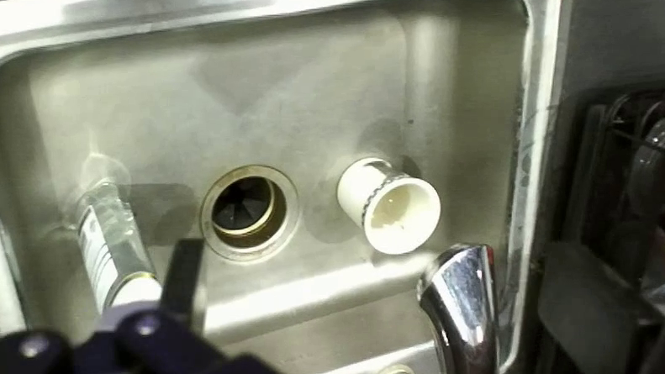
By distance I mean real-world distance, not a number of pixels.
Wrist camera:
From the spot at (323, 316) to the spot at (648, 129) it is 14.8 inches.
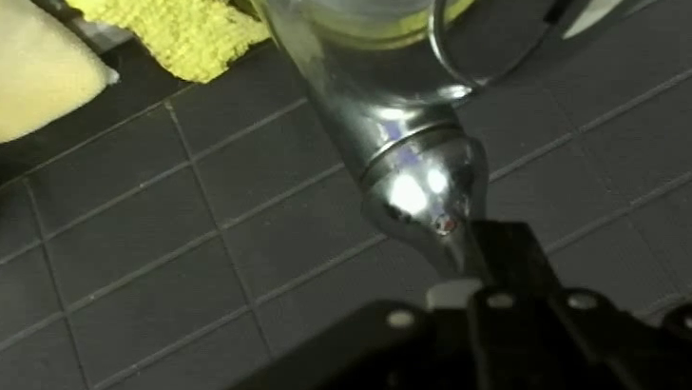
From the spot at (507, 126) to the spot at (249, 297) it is 6.6 inches.
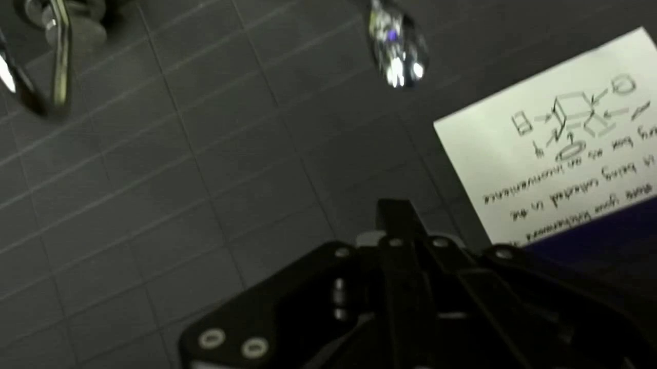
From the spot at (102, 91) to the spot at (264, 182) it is 8.5 inches.
